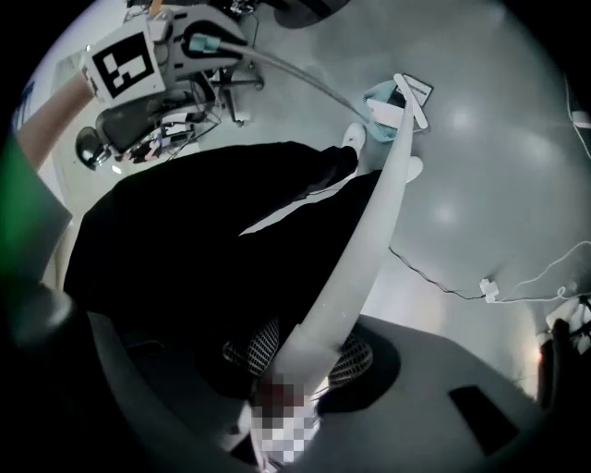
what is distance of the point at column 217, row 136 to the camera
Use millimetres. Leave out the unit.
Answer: 1336
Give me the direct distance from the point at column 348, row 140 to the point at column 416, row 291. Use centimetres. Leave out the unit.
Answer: 98.7
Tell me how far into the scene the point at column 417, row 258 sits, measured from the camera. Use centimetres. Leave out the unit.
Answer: 64.6
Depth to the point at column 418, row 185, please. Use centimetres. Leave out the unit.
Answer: 50.5
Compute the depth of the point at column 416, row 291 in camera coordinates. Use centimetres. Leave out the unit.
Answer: 71.1
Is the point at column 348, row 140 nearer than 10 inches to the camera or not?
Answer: no
